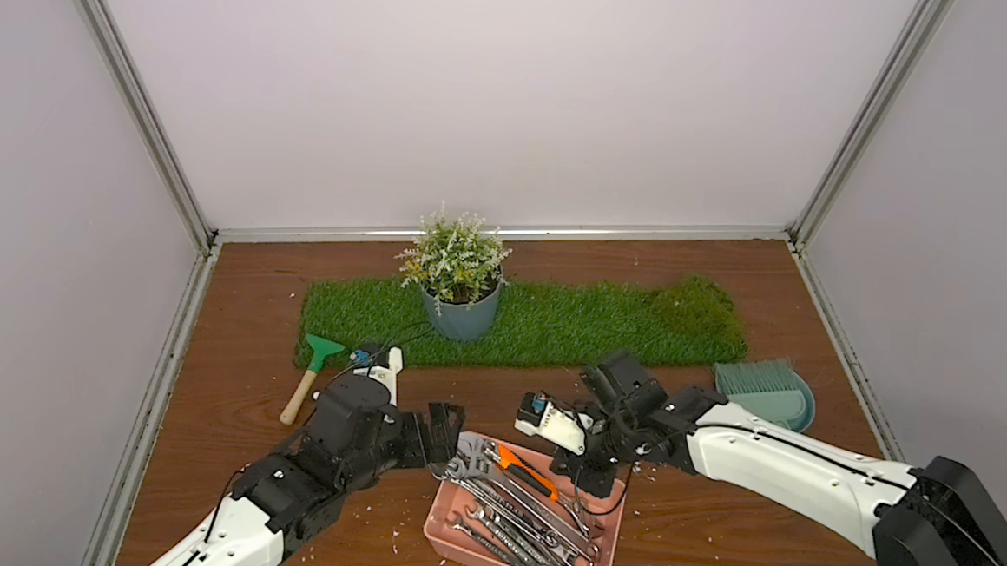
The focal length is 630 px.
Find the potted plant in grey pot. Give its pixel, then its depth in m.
(457, 259), 0.947 m
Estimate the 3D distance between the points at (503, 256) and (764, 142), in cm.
51.8
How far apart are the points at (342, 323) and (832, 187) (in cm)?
91.1
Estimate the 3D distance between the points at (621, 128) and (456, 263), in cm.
38.8
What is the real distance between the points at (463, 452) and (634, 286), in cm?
46.8
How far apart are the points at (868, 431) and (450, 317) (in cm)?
66.6
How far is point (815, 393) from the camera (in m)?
0.986
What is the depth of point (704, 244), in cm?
122.7
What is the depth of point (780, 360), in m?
1.024
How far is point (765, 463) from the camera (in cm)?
54.1
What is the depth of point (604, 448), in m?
0.733
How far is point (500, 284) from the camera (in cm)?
98.2
